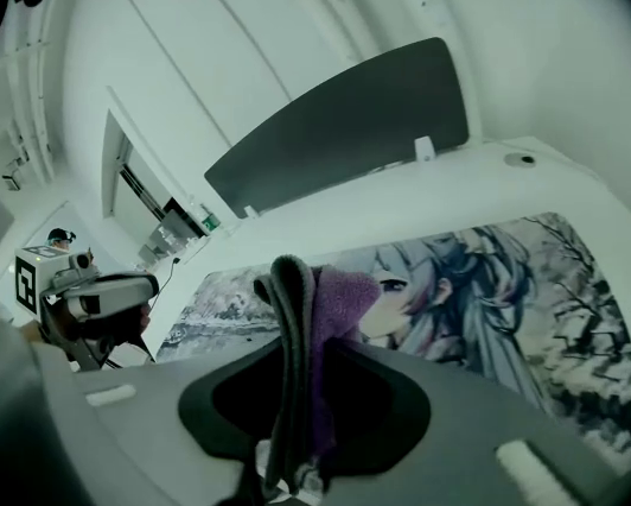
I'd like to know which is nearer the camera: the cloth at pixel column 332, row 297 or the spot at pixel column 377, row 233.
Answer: the cloth at pixel column 332, row 297
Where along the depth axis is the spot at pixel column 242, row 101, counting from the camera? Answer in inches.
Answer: roughly 18.2 inches
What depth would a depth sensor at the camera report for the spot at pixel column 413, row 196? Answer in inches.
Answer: roughly 11.9 inches
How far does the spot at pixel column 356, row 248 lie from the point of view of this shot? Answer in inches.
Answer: roughly 11.0 inches
